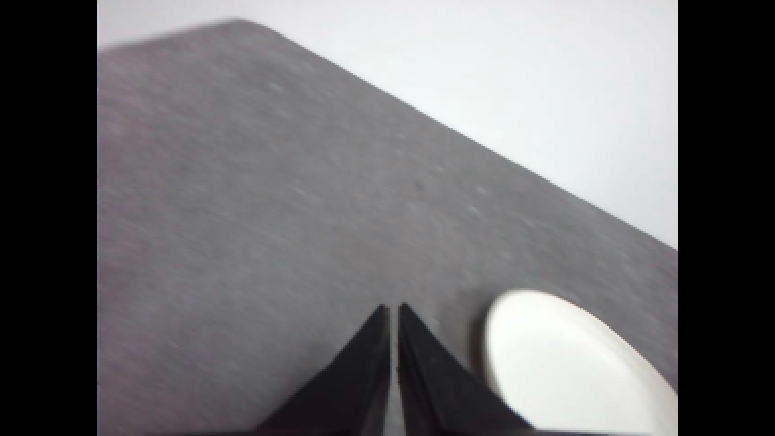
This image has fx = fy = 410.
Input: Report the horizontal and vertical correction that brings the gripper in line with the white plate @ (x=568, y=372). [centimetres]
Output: Right 14.0 centimetres, down 16.3 centimetres
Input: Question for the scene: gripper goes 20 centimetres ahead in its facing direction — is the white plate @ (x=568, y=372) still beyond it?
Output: No
